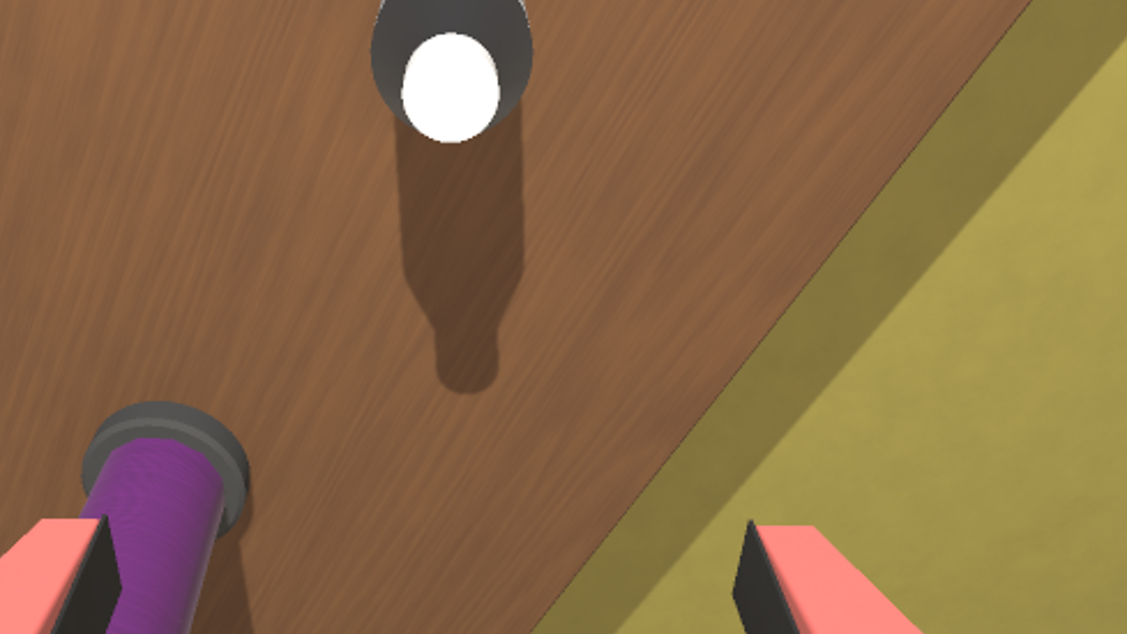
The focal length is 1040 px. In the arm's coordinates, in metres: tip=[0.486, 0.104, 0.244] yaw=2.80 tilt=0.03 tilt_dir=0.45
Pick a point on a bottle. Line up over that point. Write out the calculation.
Bottle: pixel (452, 33)
Going straight down, the gripper lands at: (445, 109)
Error right in the image ≈ 0.002 m
Error up in the image ≈ 0.019 m
Image right, in the arm's axes = (cos(yaw), sin(yaw)) = (cos(2.80), sin(2.80)) = (-0.942, 0.335)
Image up, in the arm's axes = (-sin(yaw), cos(yaw)) = (-0.335, -0.942)
Move = error right × image right + error up × image up = 0.002 × (-0.942, 0.335) + 0.019 × (-0.335, -0.942) = (-0.008, -0.017) m
Goal = tip + move = (0.486, 0.104) + (-0.008, -0.017) = (0.478, 0.087) m
Length of the move = √((-0.008)² + (-0.017)²) = 0.019 m
Lined up to begin with (within 0.02 m)? 0.019 < 0.02, so yes
